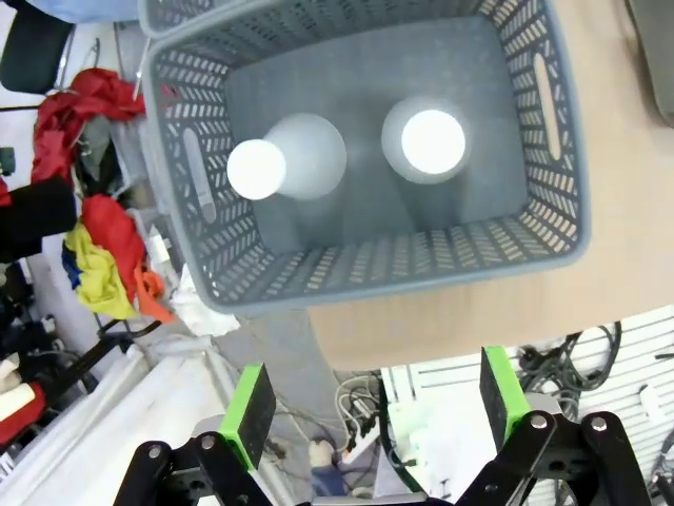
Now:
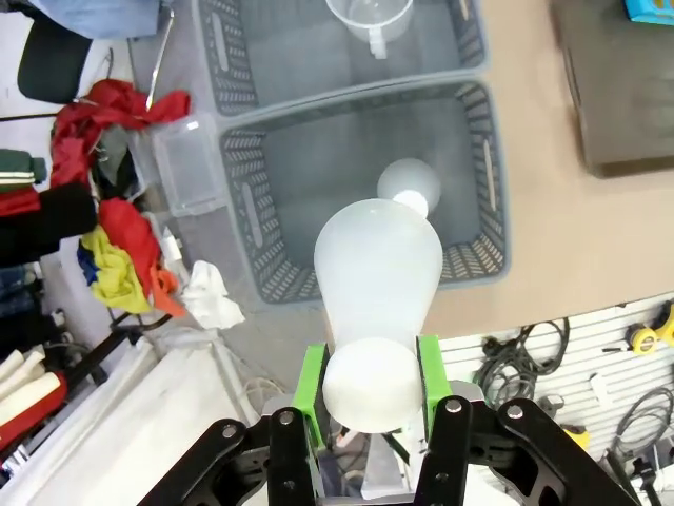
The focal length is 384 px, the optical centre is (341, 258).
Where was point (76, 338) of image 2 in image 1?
[67, 346]
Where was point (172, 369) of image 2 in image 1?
[162, 380]
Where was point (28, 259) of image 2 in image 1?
[3, 260]
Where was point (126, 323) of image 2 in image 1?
[115, 329]
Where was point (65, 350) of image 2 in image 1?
[56, 358]
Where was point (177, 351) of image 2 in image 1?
[169, 360]
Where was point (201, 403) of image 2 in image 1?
[194, 415]
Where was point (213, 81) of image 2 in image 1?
out of view
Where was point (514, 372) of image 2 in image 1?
[555, 388]
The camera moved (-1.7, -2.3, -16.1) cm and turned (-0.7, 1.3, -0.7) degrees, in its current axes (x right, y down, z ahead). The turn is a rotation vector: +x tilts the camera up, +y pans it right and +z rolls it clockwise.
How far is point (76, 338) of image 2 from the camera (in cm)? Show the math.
Match in image 1: (67, 346)
Lens distortion: too large to triangulate
Estimated depth ≈ 195.4 cm
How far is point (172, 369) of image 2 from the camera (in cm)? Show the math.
Match in image 1: (162, 380)
Lens distortion: too large to triangulate
Estimated depth ≈ 161.8 cm
